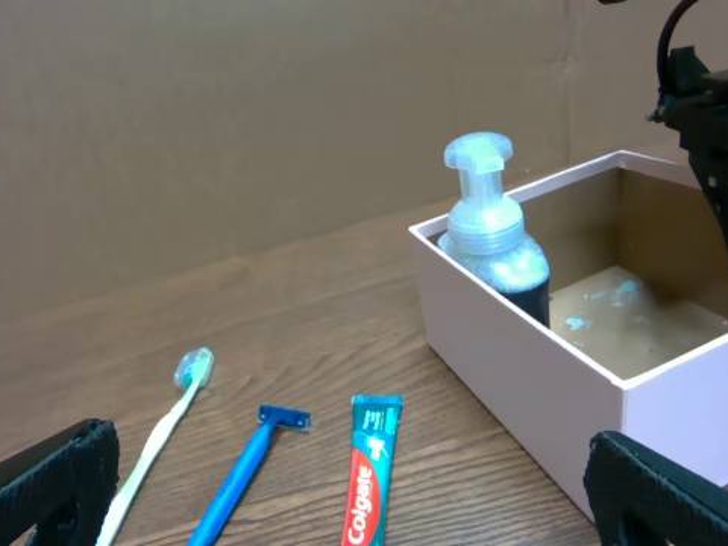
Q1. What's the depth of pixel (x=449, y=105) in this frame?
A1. I'd estimate 57.9 centimeters.

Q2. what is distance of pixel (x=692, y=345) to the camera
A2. Estimated at 33.3 centimeters.

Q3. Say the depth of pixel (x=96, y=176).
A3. 53.3 centimeters or so.

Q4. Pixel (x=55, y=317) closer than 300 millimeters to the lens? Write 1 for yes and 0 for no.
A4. 0

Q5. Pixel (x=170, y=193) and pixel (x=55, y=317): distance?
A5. Best guess: 20.7 centimeters.

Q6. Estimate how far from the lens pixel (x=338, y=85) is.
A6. 54.2 centimeters.

